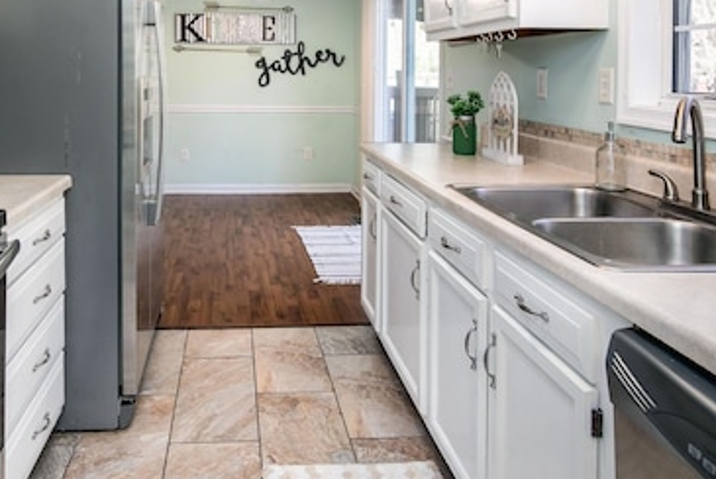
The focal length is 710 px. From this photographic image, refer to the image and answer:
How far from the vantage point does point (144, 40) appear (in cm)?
238

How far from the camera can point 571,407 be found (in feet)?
4.45

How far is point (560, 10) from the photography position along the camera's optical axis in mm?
2357

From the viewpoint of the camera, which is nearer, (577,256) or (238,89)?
(577,256)

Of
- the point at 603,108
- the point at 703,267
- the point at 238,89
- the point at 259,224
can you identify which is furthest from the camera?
the point at 238,89

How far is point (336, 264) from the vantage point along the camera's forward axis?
4.64m

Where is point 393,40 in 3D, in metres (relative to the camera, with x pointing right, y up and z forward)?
(0.30, 1.74, 6.19)

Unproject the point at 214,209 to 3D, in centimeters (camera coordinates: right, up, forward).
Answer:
(-130, 27, 634)

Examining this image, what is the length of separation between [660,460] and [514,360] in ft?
1.80

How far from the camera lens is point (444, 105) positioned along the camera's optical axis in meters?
4.48

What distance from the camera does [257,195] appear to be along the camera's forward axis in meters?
7.12

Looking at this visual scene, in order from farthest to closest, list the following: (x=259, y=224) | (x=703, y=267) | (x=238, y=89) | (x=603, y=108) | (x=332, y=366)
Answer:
(x=238, y=89) → (x=259, y=224) → (x=332, y=366) → (x=603, y=108) → (x=703, y=267)

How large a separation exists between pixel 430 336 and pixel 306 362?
963 mm

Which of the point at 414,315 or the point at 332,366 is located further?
the point at 332,366

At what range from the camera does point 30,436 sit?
6.26ft

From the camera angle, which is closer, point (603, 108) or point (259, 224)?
point (603, 108)

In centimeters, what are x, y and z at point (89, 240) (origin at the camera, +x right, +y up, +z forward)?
(-90, -1, 229)

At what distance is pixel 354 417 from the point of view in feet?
8.52

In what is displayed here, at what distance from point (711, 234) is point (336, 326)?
2036mm

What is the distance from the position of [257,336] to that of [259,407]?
72 centimetres

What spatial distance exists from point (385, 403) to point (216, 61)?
5.05 metres

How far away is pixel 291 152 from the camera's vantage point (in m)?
7.24

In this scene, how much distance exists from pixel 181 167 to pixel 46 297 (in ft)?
17.0
